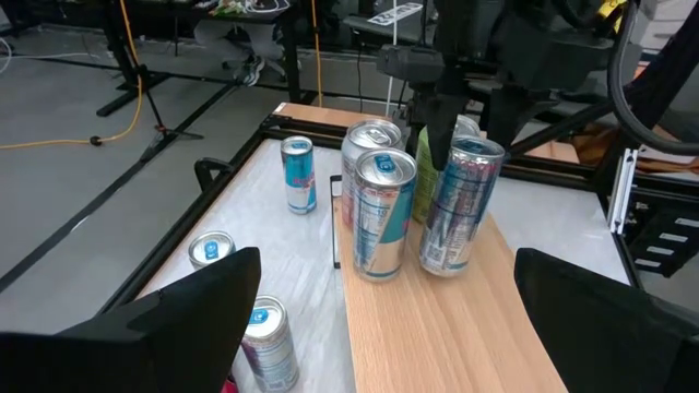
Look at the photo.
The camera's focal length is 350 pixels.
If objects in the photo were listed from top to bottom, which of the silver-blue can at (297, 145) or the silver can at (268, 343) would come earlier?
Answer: the silver-blue can
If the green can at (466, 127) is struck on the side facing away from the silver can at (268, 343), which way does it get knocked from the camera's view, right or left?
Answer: left
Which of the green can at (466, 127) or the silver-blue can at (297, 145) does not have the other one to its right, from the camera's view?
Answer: the green can
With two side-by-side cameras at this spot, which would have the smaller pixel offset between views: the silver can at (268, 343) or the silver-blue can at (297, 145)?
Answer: the silver-blue can
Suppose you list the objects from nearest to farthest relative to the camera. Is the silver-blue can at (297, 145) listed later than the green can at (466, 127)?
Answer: yes
